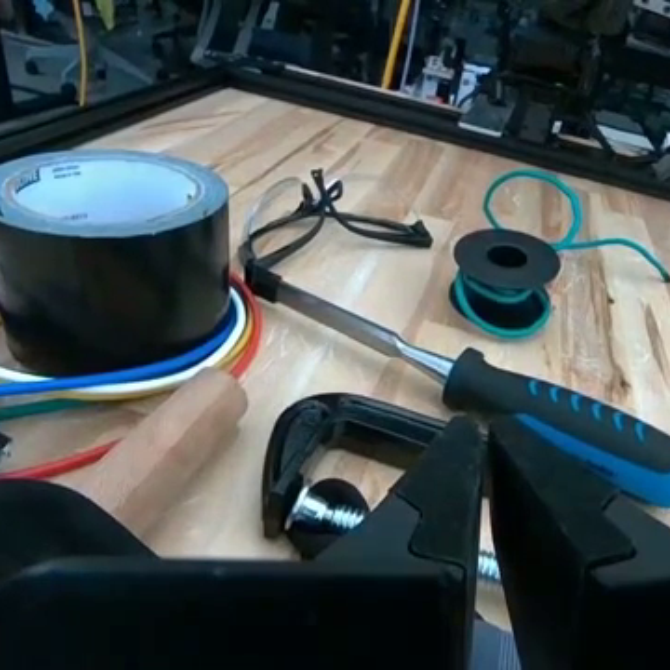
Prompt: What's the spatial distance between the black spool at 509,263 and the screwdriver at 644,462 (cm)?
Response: Approximately 17.4cm.

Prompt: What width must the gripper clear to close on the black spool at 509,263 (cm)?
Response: 5.2cm

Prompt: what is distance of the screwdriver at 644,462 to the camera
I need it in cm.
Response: It's about 26.3cm away.

